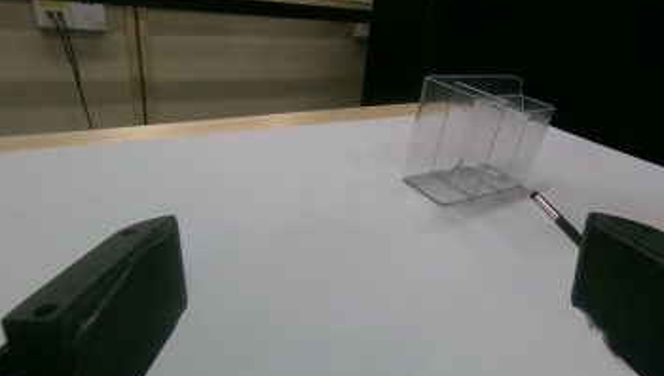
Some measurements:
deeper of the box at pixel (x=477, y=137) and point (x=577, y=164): point (x=577, y=164)
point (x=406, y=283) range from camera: 10.4 inches
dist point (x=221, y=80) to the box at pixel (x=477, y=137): 53.8 inches
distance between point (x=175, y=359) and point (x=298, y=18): 46.3 inches
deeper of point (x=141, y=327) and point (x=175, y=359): point (x=175, y=359)
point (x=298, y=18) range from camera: 47.9 inches
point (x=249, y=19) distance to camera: 59.6 inches
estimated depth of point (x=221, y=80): 61.0 inches
